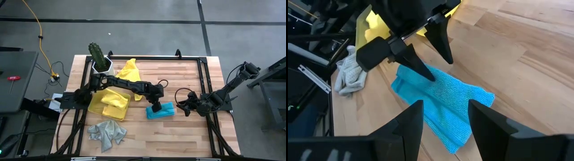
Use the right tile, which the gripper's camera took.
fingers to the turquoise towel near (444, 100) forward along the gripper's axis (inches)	4.4
